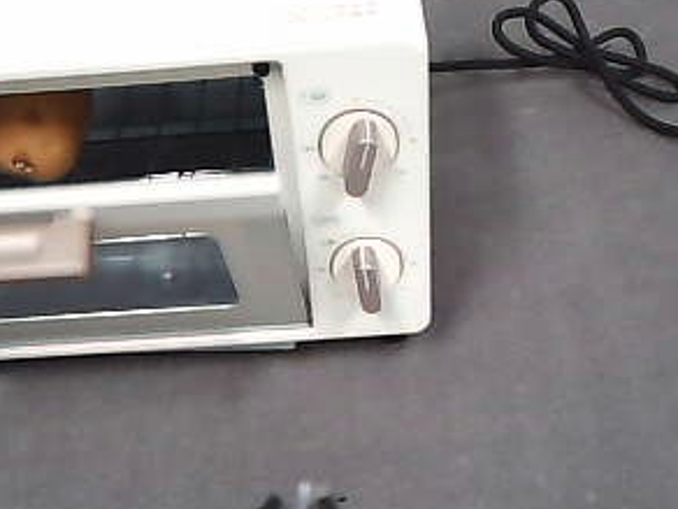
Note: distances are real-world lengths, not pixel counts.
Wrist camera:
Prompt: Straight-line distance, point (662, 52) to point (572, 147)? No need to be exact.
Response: 15 cm.

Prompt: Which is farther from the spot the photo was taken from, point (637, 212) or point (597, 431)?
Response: Point (637, 212).

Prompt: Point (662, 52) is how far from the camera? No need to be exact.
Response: 82 cm.

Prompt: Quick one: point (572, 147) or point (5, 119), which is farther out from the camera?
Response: Point (572, 147).

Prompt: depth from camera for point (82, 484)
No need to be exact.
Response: 53 cm.

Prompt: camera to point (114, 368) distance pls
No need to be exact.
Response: 60 cm.

